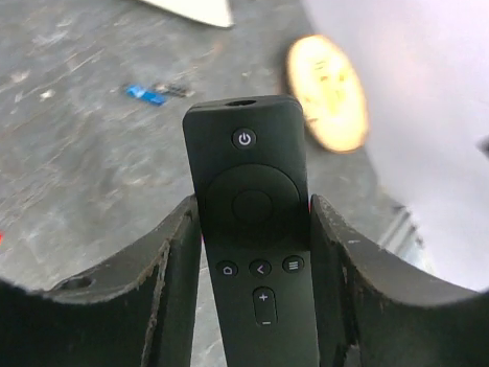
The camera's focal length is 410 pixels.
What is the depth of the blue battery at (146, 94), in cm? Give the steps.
Actual size ≈ 4.2 cm
Edges: (126, 88), (164, 101)
Size in the image = √((164 - 126)² + (101 - 88)²) = 40 px
Distance = focal length · actual size / size in the image = 410 · 4.2 / 40 = 43.0 cm
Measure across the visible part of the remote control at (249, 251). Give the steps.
Actual size ≈ 3.5 cm
Edges: (207, 254), (309, 248)
Size in the image = √((309 - 207)² + (254 - 248)²) = 102 px
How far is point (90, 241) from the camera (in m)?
0.345
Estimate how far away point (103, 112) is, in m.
0.386
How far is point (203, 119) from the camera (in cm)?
12.3
